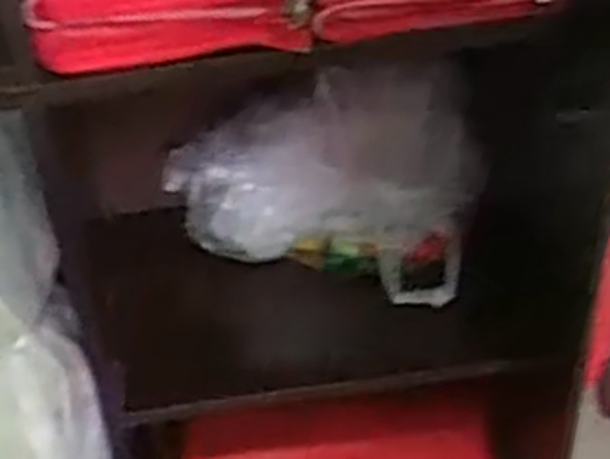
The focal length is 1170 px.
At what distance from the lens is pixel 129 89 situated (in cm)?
83.9

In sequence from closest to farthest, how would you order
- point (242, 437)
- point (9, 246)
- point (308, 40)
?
point (308, 40) → point (9, 246) → point (242, 437)

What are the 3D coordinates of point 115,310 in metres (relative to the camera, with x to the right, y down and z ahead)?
(-0.225, 0.096, 1.377)

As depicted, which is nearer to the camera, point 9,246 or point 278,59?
point 278,59

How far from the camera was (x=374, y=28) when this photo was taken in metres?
0.82

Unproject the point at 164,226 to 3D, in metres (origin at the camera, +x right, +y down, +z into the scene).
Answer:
(-0.161, -0.003, 1.335)

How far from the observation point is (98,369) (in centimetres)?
109.4

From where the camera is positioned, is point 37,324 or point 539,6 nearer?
point 539,6

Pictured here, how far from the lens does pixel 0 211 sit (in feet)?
3.14

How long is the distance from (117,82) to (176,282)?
1.919ft

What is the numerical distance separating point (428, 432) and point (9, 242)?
0.54 metres

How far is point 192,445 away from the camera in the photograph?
48.23 inches

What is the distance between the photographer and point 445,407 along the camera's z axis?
1.31 meters

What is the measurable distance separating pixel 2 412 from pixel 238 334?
439 millimetres

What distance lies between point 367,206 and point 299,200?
6.4cm

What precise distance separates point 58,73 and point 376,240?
17.03 inches

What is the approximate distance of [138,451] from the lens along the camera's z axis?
1.19 metres

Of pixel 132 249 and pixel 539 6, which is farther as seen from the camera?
pixel 132 249

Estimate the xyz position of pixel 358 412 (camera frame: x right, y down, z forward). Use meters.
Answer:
(0.059, 0.201, 1.278)

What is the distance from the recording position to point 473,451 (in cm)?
130.2

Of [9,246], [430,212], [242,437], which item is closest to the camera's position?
[9,246]

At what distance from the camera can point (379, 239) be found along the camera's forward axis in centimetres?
114.5

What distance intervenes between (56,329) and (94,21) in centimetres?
37.4
